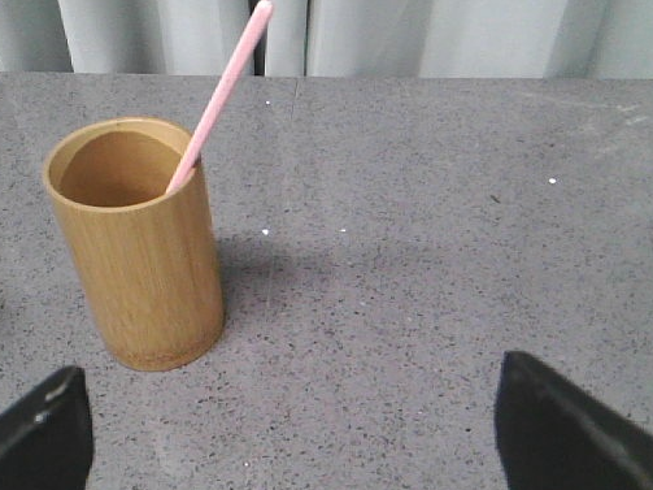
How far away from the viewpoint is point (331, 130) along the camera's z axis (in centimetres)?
57.3

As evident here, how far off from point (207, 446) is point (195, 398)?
31mm

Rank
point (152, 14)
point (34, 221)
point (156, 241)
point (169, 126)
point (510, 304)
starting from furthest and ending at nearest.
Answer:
1. point (152, 14)
2. point (34, 221)
3. point (510, 304)
4. point (169, 126)
5. point (156, 241)

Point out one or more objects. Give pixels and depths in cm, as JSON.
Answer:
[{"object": "pale pink chopstick", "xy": [222, 96], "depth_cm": 29.0}, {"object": "yellow-brown bamboo holder", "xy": [139, 248], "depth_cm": 30.7}]

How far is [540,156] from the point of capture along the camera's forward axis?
1.796 feet

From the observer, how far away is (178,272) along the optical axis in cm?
33.0

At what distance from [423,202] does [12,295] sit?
12.05 inches

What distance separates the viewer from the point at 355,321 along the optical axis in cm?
41.4

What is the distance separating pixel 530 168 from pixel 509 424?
0.453 metres

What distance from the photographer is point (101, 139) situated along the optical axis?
343 mm

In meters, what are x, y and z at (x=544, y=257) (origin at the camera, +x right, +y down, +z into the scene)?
(0.152, 0.009, 0.460)

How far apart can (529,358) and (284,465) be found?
0.252 meters

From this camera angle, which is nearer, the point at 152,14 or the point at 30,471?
the point at 30,471

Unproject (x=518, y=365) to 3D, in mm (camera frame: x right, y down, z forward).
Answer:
(32, 20, 110)

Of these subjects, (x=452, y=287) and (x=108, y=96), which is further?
(x=108, y=96)

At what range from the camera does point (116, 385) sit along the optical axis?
37.4cm

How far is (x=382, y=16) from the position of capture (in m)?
0.622

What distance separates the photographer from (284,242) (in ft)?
1.528
